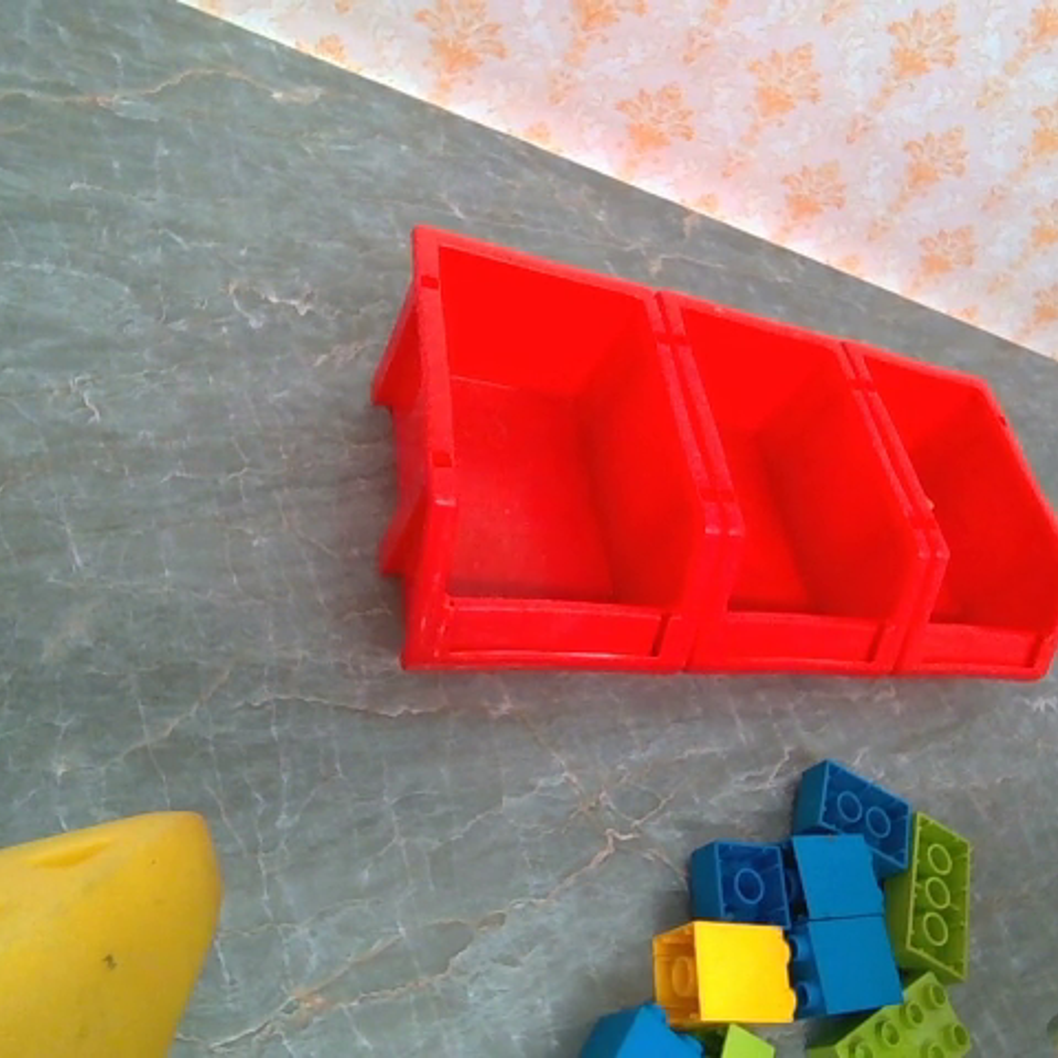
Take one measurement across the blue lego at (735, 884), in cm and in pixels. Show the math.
True size ~ 3.7 cm
Opposite edges: (691, 884), (785, 884)
Apparent size = 785 - 691 = 94 px
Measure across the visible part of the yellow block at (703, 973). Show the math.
True size ~ 4.8 cm
Opposite edges: (656, 975), (788, 971)
Apparent size = sqrt((788 - 656)**2 + (975 - 971)**2) = 132 px
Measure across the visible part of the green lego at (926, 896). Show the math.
True size ~ 6.5 cm
Opposite edges: (924, 967), (930, 818)
Apparent size = sqrt((930 - 924)**2 + (967 - 818)**2) = 149 px
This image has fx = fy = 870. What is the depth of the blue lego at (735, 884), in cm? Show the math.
Depth = focal length * true size / apparent size = 870 * 3.7 / 94 = 34.2 cm
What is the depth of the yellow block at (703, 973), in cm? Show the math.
Depth = focal length * true size / apparent size = 870 * 4.8 / 132 = 31.6 cm
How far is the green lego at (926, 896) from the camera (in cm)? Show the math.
Depth = focal length * true size / apparent size = 870 * 6.5 / 149 = 38.0 cm
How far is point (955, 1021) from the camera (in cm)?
35.0
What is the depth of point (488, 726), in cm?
34.5
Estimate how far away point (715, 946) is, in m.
0.306
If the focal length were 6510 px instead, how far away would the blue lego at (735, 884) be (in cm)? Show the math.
Depth = focal length * true size / apparent size = 6510 * 3.7 / 94 = 256.2 cm
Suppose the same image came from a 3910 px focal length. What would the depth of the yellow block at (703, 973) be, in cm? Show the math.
Depth = focal length * true size / apparent size = 3910 * 4.8 / 132 = 142.2 cm
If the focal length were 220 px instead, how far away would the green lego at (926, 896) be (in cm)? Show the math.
Depth = focal length * true size / apparent size = 220 * 6.5 / 149 = 9.6 cm
